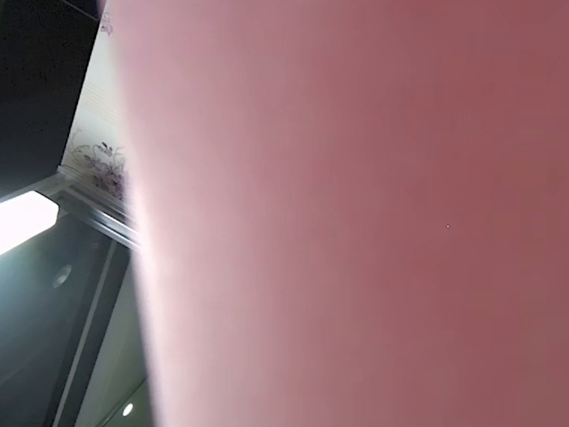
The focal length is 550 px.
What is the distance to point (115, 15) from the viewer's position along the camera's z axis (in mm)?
55

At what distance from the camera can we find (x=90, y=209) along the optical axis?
88.7cm

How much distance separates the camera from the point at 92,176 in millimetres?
897

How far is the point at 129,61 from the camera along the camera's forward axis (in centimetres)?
5.6
